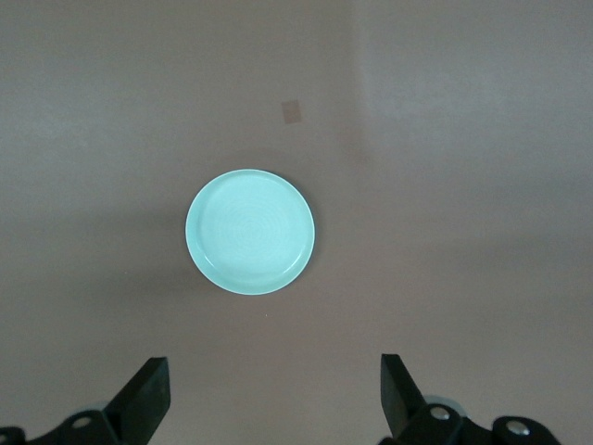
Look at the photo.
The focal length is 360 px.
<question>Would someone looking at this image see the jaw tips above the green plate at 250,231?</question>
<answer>No.</answer>
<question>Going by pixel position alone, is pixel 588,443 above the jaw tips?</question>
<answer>No.</answer>
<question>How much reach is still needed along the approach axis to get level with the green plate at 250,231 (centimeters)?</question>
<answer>The gripper's remaining advance to be level with the green plate at 250,231 is 37 cm.</answer>
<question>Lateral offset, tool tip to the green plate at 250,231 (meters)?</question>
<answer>I need to move sideways to line up with the green plate at 250,231, and the move is 0.06 m left.</answer>
